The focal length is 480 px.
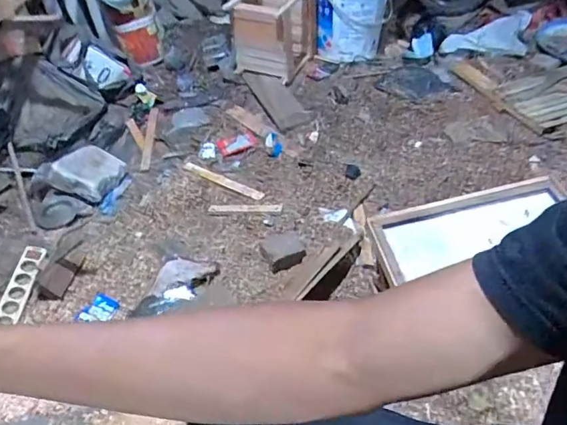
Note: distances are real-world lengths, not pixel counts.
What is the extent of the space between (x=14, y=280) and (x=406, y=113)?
1.31 meters

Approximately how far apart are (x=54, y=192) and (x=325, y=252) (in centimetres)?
93.5

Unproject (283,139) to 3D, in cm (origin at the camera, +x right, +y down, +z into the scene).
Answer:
(0.1, -25.6, 168.6)

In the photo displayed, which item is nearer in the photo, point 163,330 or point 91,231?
point 163,330

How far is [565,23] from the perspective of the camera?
1.96 meters

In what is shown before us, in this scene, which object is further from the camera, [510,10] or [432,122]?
[510,10]

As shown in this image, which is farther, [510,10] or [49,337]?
[510,10]

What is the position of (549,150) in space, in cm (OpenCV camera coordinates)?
(78.9, -18.3, 142.2)

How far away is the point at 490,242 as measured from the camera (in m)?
0.91

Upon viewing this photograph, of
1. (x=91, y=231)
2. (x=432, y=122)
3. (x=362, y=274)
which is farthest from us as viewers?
(x=432, y=122)

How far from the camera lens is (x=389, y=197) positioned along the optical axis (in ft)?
4.57

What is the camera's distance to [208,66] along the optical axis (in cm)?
210.3

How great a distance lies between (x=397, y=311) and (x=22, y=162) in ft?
5.79

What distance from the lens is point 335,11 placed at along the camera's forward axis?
74.47 inches

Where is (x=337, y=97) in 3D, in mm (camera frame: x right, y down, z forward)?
(202, -432, 1803)

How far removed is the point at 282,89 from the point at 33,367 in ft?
5.56

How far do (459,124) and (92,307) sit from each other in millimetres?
1246

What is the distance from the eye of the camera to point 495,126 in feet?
5.12

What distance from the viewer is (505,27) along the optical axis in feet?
6.34

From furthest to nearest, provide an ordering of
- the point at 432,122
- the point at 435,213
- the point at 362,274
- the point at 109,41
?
the point at 109,41 → the point at 432,122 → the point at 362,274 → the point at 435,213

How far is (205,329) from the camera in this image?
0.33 m

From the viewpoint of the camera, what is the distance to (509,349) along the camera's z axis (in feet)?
0.88

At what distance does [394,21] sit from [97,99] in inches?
49.51
